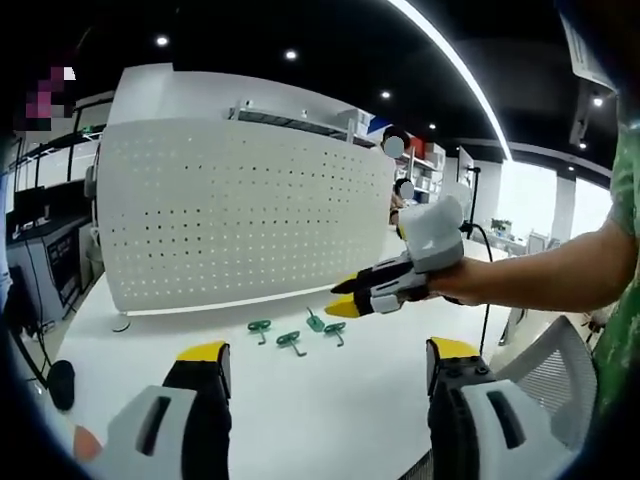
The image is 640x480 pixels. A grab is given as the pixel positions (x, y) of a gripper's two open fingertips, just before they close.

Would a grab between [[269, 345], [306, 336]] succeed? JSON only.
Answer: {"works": true}

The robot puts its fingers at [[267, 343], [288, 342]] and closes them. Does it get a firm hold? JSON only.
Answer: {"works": false, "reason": "finger_hits_object"}

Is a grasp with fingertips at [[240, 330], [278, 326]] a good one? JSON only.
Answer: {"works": true}

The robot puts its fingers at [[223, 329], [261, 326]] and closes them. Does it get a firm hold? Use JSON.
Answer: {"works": false, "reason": "finger_hits_object"}

